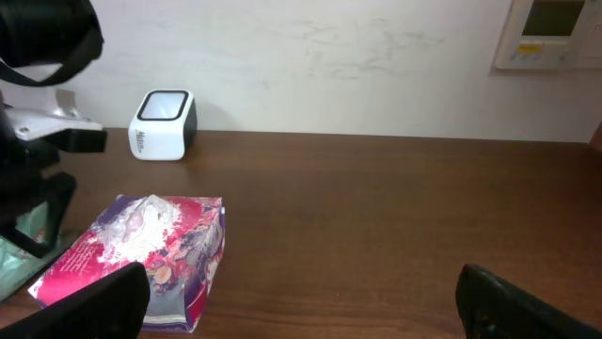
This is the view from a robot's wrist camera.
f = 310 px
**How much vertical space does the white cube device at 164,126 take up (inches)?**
3.4

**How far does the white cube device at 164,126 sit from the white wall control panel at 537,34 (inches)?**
25.3

